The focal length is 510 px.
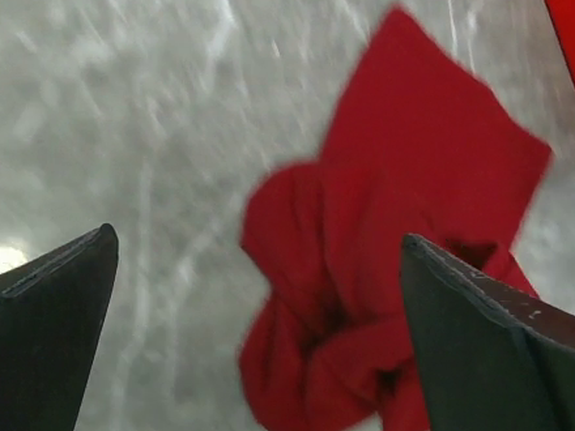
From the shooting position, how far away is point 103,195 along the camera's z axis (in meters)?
0.32

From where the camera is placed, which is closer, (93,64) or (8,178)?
(8,178)

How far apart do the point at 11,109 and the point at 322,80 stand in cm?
22.9

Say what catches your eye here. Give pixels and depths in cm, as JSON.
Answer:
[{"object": "shirt", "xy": [362, 234], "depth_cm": 32.2}]

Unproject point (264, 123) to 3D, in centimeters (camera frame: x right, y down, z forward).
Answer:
(-1.7, -6.9, 38.0)

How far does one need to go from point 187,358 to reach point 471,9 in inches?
16.88

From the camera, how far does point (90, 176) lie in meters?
0.32

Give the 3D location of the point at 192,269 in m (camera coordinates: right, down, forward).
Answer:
(-0.062, 0.035, 0.337)

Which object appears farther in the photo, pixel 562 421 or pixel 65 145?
pixel 65 145

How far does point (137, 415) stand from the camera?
1.009 feet

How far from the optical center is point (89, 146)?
321 millimetres

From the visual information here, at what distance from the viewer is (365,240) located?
0.32 m

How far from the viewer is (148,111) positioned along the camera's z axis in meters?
0.34

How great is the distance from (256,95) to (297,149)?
0.05m

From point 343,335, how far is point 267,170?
136mm

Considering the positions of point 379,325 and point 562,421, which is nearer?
point 562,421

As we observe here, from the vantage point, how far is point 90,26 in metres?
0.34

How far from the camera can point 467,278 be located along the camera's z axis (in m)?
0.11
